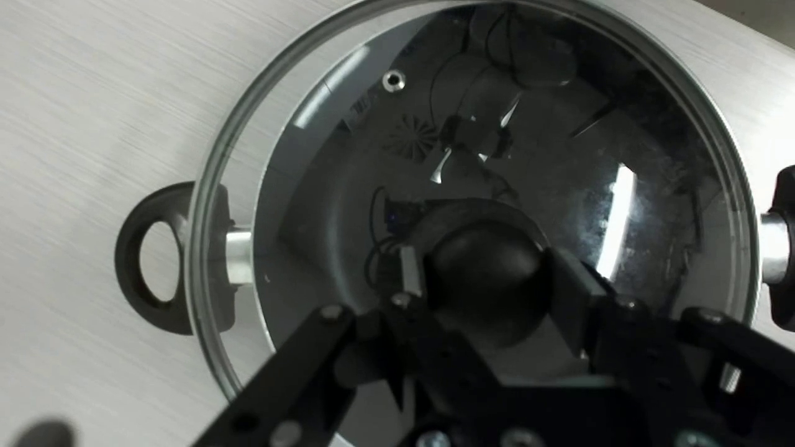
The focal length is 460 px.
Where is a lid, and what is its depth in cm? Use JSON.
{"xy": [440, 118], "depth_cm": 20.9}
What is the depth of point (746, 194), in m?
0.203
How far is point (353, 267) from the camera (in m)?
0.213
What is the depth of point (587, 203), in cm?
20.8
